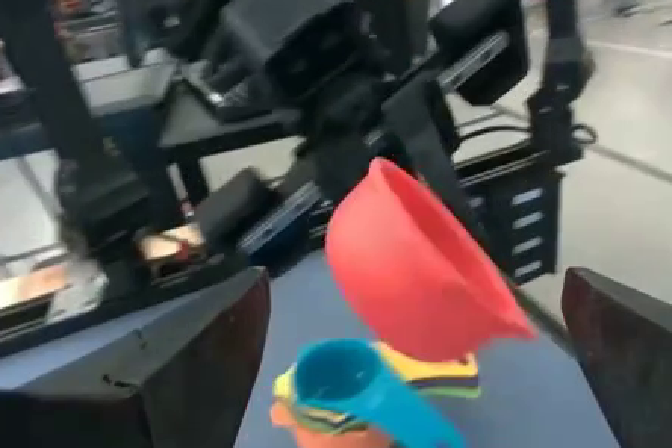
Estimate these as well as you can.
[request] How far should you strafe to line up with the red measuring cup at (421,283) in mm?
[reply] 2 millimetres right.
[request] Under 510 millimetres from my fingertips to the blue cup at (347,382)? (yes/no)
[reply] yes
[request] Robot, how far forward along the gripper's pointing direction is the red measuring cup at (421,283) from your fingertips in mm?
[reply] It's 14 millimetres.
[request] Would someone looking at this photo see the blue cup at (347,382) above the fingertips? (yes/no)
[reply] No.
